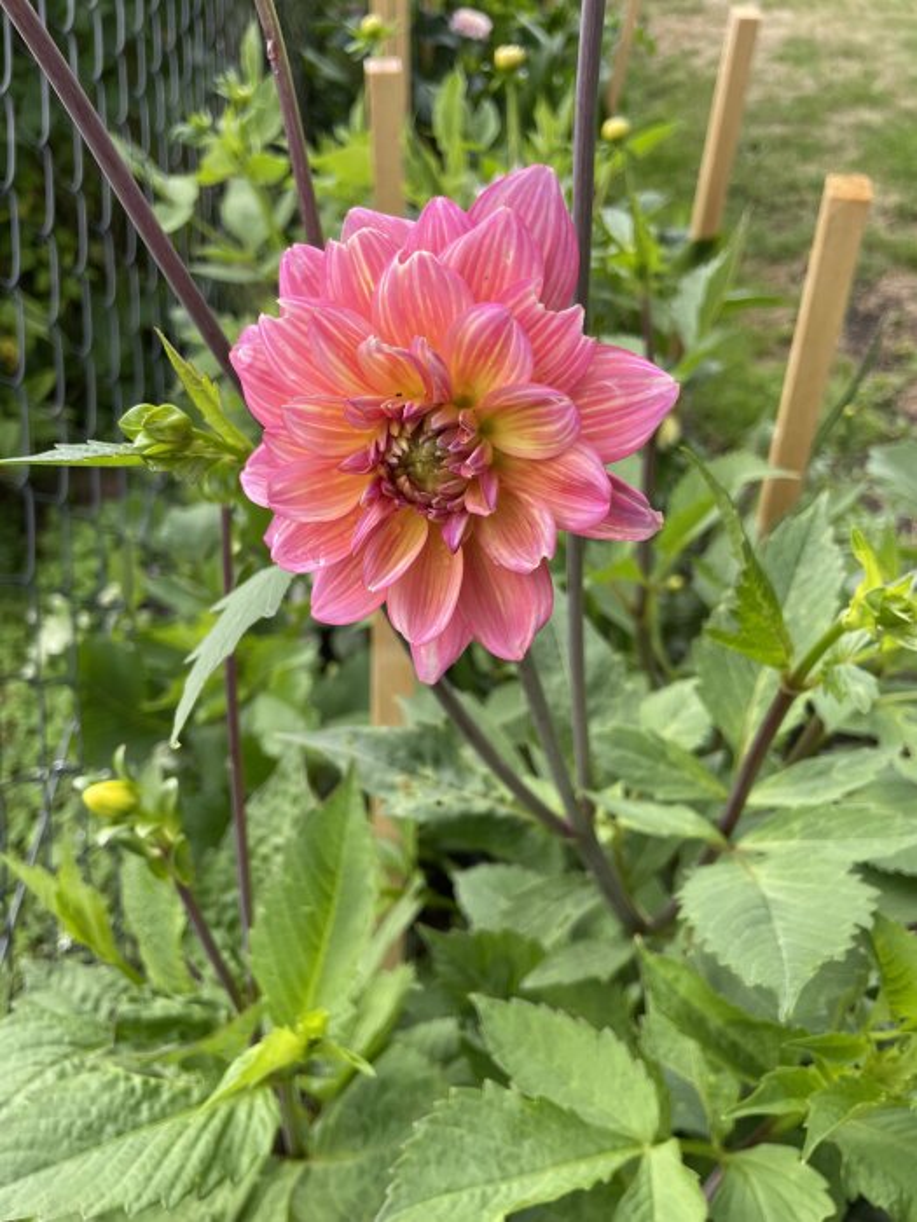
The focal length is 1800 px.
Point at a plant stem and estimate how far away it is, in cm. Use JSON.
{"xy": [234, 735], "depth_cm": 59.6}
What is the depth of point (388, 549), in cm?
46.4
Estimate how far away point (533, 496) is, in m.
0.456
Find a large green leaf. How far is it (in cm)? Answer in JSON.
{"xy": [496, 1158], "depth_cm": 53.9}
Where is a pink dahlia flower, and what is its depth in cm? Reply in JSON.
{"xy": [442, 418], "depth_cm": 45.5}
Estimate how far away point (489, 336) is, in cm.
43.9
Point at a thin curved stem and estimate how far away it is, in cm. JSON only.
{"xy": [579, 807], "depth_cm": 60.4}
